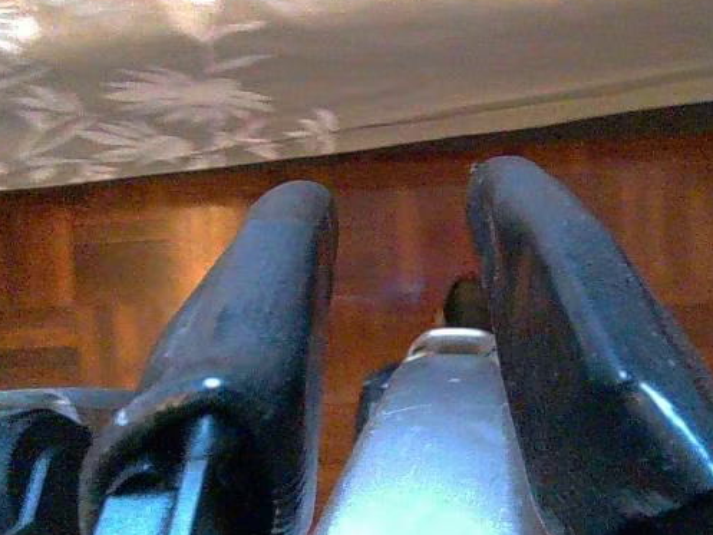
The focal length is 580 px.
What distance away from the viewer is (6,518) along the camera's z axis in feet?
1.031

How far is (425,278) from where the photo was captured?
70.3cm

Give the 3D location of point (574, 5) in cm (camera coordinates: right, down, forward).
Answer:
(11.4, -13.8, 28.6)

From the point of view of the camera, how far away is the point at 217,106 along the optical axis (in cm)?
40.5

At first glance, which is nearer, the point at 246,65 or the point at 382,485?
the point at 382,485

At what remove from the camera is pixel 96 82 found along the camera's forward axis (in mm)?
352

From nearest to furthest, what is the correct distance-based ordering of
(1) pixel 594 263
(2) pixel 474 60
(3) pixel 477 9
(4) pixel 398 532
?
(1) pixel 594 263, (4) pixel 398 532, (3) pixel 477 9, (2) pixel 474 60

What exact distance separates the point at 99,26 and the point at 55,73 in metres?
0.055

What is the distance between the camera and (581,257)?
64mm

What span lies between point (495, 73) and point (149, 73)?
0.214m

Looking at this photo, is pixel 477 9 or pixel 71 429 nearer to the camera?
pixel 477 9

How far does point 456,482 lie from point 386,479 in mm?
19

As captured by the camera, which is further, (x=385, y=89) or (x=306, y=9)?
(x=385, y=89)

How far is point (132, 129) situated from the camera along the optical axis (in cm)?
43.9

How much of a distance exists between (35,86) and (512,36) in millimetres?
286

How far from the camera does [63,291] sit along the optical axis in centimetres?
79.0

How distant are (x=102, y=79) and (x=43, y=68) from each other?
0.031m

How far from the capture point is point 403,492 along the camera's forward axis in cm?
14.3

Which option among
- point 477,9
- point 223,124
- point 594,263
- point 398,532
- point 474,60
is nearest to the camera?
point 594,263

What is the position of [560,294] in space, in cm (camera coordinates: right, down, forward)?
(2.2, 0.3, 6.2)

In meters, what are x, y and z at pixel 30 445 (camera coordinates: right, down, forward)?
(-0.179, 0.097, 0.331)

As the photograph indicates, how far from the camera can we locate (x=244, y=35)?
30.6cm

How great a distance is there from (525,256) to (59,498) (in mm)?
347
